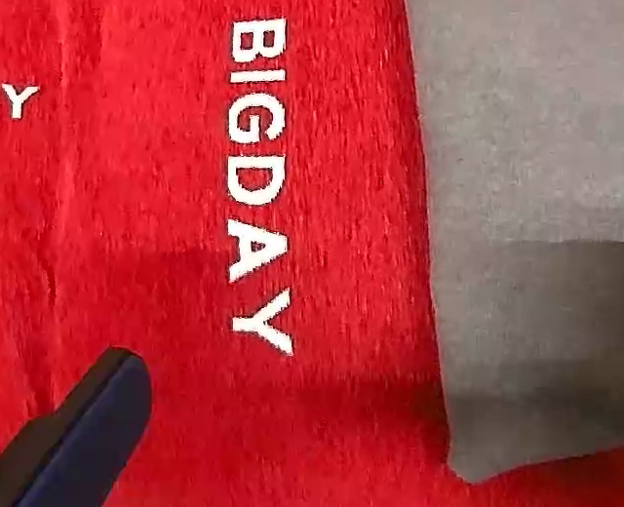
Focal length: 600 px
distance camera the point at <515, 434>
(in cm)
25.5 centimetres.

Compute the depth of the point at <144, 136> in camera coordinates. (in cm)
Estimated at 35.3 centimetres.

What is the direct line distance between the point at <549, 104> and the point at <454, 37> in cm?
~5.5 centimetres

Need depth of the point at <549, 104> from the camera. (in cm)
It's roughly 24.9 centimetres from the lens.

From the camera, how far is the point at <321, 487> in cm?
About 32.2 centimetres from the camera.

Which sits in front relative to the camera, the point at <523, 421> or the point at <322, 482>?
That would be the point at <523, 421>.

